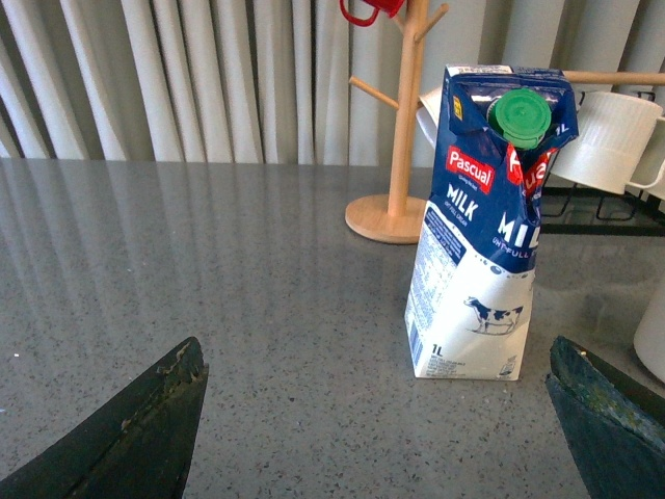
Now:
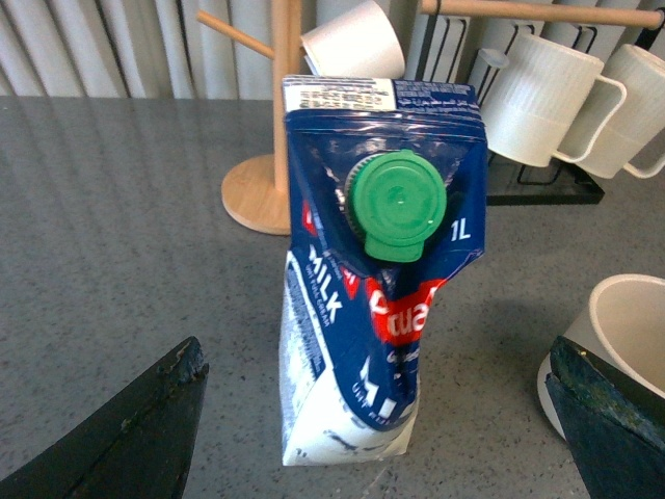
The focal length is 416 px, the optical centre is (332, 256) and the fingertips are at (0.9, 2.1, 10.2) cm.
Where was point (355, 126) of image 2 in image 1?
[492, 82]
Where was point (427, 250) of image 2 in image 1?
[541, 142]
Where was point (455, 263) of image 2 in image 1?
[561, 141]
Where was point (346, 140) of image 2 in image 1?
[487, 89]
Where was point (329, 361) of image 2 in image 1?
[469, 245]
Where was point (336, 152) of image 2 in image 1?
[481, 94]
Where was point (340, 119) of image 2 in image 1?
[483, 78]
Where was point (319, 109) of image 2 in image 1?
[471, 73]
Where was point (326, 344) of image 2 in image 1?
[465, 237]
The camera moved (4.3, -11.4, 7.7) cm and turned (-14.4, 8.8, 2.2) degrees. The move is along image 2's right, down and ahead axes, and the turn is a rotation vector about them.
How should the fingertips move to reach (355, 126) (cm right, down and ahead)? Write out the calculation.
Match in image 1: (492, 82)
Lens distortion: small
With the camera's turn undone = (492, 82) rotated by (14.4, -8.8, -2.2) degrees = (431, -51)
Shift in y = -51 - 126 = -177 px
Pixels from centre = -51 - 256 = -307 px
Depth = (focal length * move down - pixels from centre * move ahead) / shift = (416 * (-11.4) - (-307) * 7.7) / (-177) = (-4742.4 - (-2363.9)) / (-177) = -2378.5 / (-177) = 13.4 cm
Right of the camera = (x - centre x) * depth / focal length = (355 - 332) * 13.4 / 416 = 0.7 cm
Down from the camera = (y - centre y) * depth / focal length = (126 - 256) * 13.4 / 416 = -4.2 cm
From the fingertips = (right, down, depth) - fingertips = (0.7, -4.2, 13.4) - (0.9, 2.1, 10.2) = (-0.2, -6.3, 3.2) cm
Between the fingers? no
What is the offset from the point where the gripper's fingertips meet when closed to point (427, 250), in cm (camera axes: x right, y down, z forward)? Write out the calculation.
Match in image 1: (541, 142)
Lens distortion: small
With the camera's turn undone = (541, 142) rotated by (14.4, -8.8, -2.2) degrees = (477, 23)
Shift in y = 23 - 250 = -227 px
Pixels from centre = 23 - 256 = -233 px
Depth = (focal length * move down - pixels from centre * move ahead) / shift = (416 * (-11.4) - (-233) * 7.7) / (-227) = (-4742.4 - (-1794.1)) / (-227) = -2948.3 / (-227) = 13.0 cm
Right of the camera = (x - centre x) * depth / focal length = (427 - 332) * 13.0 / 416 = 3.0 cm
Down from the camera = (y - centre y) * depth / focal length = (250 - 256) * 13.0 / 416 = -0.2 cm
From the fingertips = (right, down, depth) - fingertips = (3.0, -0.2, 13.0) - (0.9, 2.1, 10.2) = (2.1, -2.3, 2.8) cm
Between the fingers? no
